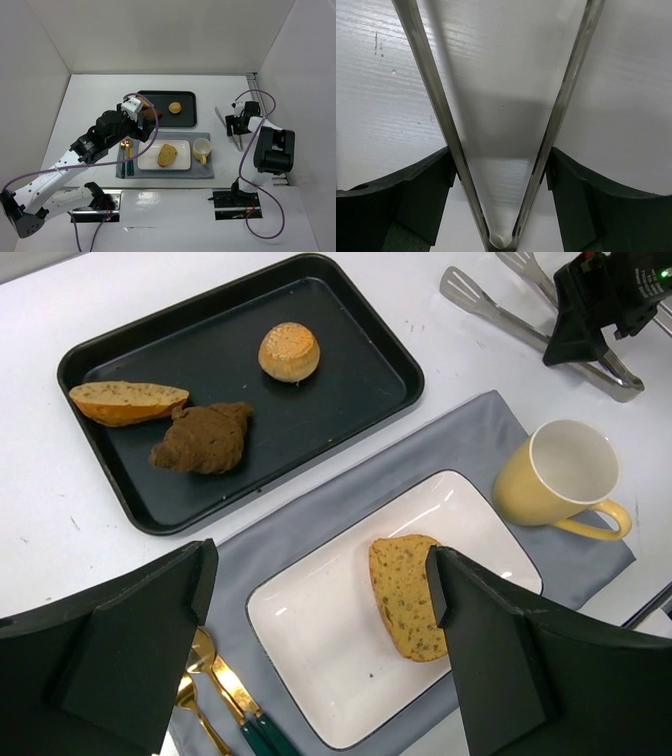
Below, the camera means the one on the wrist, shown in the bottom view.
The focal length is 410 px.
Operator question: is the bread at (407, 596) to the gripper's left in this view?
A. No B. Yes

A.

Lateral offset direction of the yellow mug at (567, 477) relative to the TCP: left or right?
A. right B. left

A.

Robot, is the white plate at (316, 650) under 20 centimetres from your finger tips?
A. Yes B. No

B.

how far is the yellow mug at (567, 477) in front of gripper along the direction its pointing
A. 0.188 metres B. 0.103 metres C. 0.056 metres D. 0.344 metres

A.

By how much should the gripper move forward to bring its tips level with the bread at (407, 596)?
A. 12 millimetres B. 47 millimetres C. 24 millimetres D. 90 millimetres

D.

